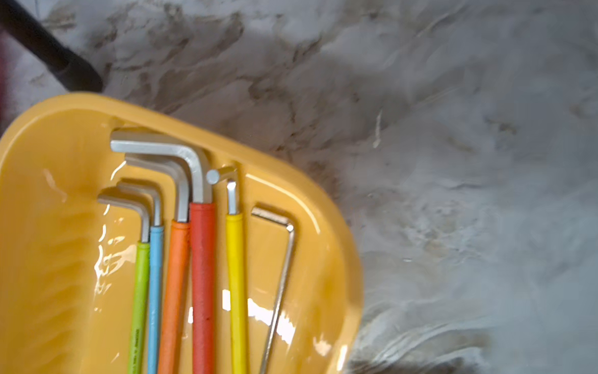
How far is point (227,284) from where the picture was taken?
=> 194 mm.
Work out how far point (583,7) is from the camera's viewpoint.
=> 167 mm.
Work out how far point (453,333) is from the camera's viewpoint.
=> 188 mm.
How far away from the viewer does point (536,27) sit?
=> 170 mm.
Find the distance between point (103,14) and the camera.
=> 191 mm.
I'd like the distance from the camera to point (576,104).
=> 171 mm.
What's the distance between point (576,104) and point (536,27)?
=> 38 mm.
